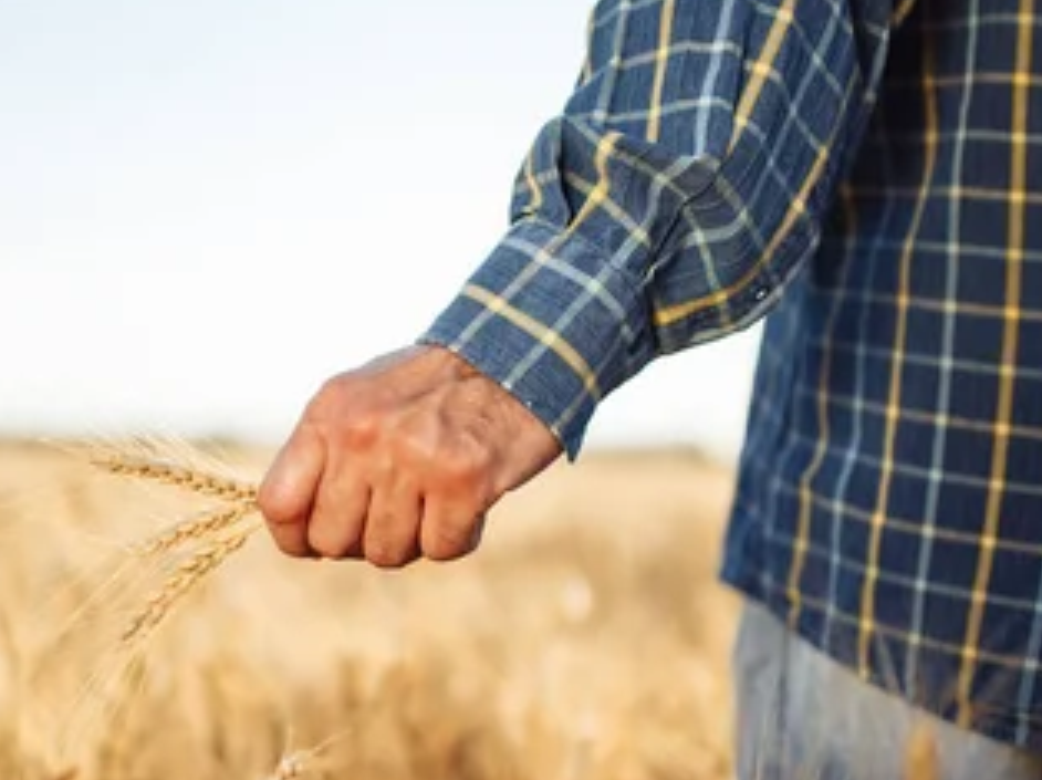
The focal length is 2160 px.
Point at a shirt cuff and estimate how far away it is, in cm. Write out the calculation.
Position in the image: (552, 323)
Edges: (476, 273), (628, 376)
Apparent size = sqrt((628 - 476)**2 + (376 - 273)**2) = 184 px
True size ~ 9.0 cm
Distance = focal length * true size / apparent size = 2160 * 9.0 / 184 = 105.7 cm
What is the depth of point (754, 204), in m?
1.124
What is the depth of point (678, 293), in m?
1.118
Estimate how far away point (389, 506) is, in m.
0.998
